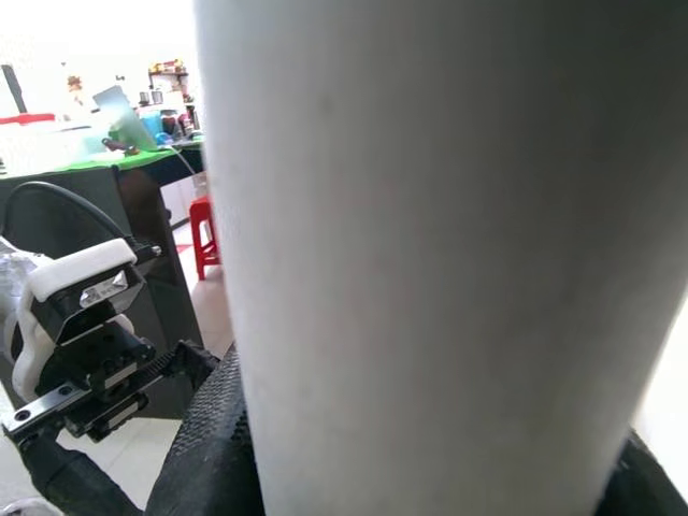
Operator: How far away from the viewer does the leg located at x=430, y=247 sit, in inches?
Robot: 1.8 inches
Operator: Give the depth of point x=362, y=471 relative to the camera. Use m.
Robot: 0.060 meters
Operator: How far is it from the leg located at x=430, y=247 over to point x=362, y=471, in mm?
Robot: 34 millimeters
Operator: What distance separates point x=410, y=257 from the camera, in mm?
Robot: 46 millimeters
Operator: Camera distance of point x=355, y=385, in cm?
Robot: 5.4 centimeters
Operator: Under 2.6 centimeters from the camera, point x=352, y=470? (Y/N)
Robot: N
